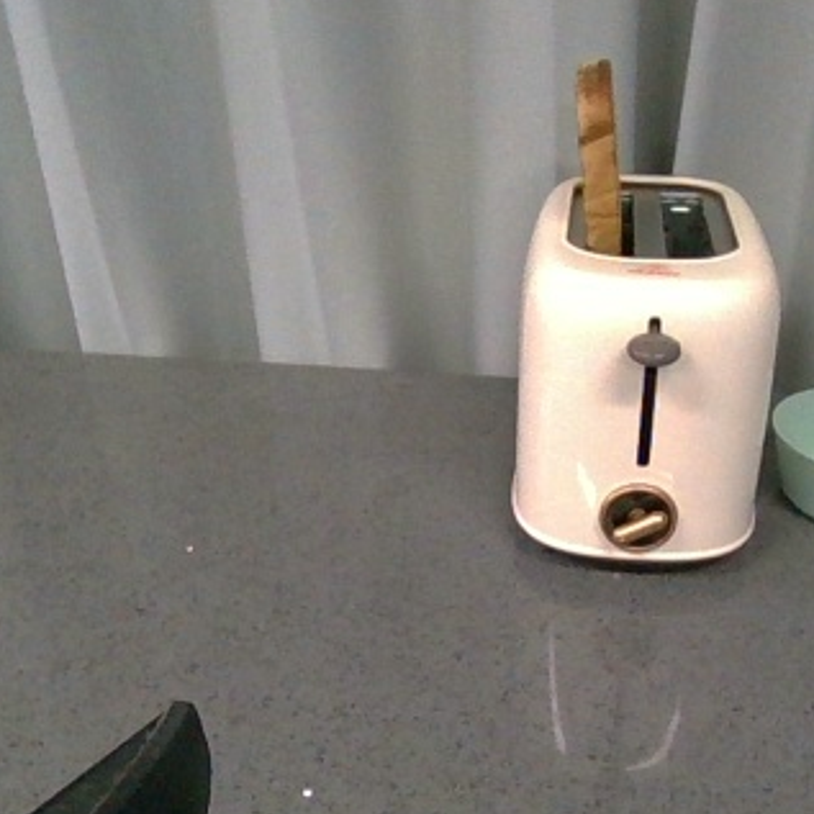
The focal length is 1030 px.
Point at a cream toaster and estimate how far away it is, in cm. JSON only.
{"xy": [645, 373], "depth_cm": 48.2}
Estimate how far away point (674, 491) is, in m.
0.518
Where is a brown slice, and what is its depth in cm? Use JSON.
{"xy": [599, 132], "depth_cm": 52.0}
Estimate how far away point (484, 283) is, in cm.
74.4
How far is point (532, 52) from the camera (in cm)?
63.4
